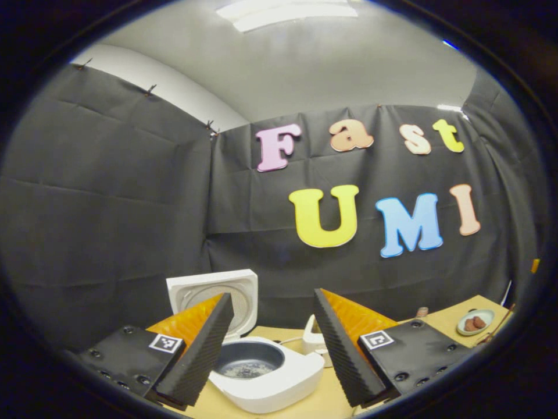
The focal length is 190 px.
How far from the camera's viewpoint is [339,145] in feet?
3.173

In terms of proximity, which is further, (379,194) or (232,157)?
(232,157)

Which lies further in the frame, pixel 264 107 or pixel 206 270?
pixel 264 107

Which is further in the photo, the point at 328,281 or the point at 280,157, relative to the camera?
the point at 280,157

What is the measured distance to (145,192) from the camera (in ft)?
2.401

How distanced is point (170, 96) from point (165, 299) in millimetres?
2139

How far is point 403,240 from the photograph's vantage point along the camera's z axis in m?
0.752

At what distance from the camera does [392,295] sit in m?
0.700

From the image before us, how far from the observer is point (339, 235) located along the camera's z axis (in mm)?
852

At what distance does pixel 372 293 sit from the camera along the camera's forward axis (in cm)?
74.1

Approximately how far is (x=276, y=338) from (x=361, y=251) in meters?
0.624

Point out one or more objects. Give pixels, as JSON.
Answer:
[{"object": "dark inner pot", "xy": [250, 359]}, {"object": "white rice cooker", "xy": [267, 373]}, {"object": "desk", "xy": [328, 402]}, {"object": "small plate", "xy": [475, 321]}]

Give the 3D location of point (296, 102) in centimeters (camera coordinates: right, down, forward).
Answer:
(29.6, -187.9, 241.5)

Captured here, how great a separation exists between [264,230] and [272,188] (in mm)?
271

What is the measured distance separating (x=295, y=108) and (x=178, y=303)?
10.205ft

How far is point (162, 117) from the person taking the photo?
2.740 feet

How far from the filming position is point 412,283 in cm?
67.3

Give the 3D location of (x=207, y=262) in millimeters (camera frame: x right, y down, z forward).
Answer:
(-442, 370, 1043)
